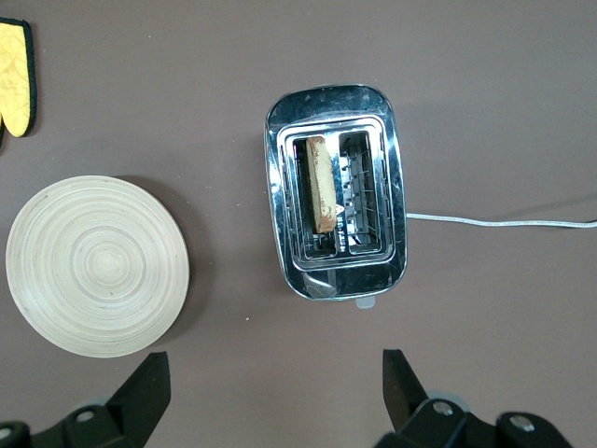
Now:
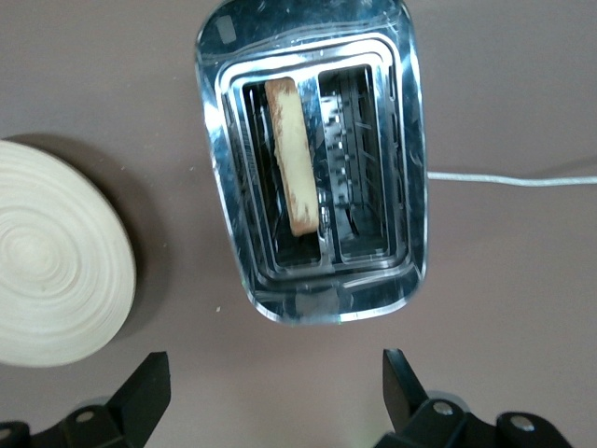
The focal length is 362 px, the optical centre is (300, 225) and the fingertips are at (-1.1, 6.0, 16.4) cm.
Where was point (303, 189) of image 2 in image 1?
[328, 197]
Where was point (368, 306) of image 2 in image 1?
[368, 289]
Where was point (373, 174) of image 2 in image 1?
[370, 201]
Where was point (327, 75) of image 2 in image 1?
[343, 137]
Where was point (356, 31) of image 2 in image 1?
[360, 112]
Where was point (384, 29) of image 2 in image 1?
[376, 112]
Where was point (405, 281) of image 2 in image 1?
[392, 269]
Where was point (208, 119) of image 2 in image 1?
[270, 159]
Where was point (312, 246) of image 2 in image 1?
[329, 248]
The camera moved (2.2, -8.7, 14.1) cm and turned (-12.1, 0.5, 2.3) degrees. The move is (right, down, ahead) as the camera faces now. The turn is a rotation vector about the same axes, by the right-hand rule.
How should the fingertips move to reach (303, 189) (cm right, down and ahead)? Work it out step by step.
Match in image 1: (328, 197)
Lens distortion: small
Without the rotation = (328, 197) rotated by (12.1, -0.5, -2.3) degrees = (323, 117)
Shift in y = 117 − 189 = -72 px
Pixels from centre = 117 − 225 = -108 px
Depth = (focal length × move down − pixels from centre × move ahead) / shift = (362 × (-8.7) − (-108) × 14.1) / (-72) = (-3149.4 − (-1522.8)) / (-72) = -1626.6 / (-72) = 22.6 cm
Right of the camera = (x − centre x) × depth / focal length = (303 − 300) × 22.6 / 362 = 0.2 cm
Down from the camera = (y − centre y) × depth / focal length = (189 − 225) × 22.6 / 362 = -2.2 cm
From the fingertips = (right, down, depth) − fingertips = (0.2, -2.2, 22.6) − (-1.1, 6.0, 16.4) = (1.3, -8.2, 6.2) cm
Between the fingers? no
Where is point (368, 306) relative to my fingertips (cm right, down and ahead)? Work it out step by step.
Match in image 1: (368, 289)
Lens distortion: small
Without the rotation = (368, 289) rotated by (12.1, -0.5, -2.3) degrees = (365, 209)
Shift in y = 209 − 306 = -97 px
Pixels from centre = 209 − 225 = -16 px
Depth = (focal length × move down − pixels from centre × move ahead) / shift = (362 × (-8.7) − (-16) × 14.1) / (-97) = (-3149.4 − (-225.6)) / (-97) = -2923.8 / (-97) = 30.1 cm
Right of the camera = (x − centre x) × depth / focal length = (368 − 300) × 30.1 / 362 = 5.7 cm
Down from the camera = (y − centre y) × depth / focal length = (306 − 225) × 30.1 / 362 = 6.7 cm
From the fingertips = (right, down, depth) − fingertips = (5.7, 6.7, 30.1) − (-1.1, 6.0, 16.4) = (6.8, 0.7, 13.7) cm
Between the fingers? no
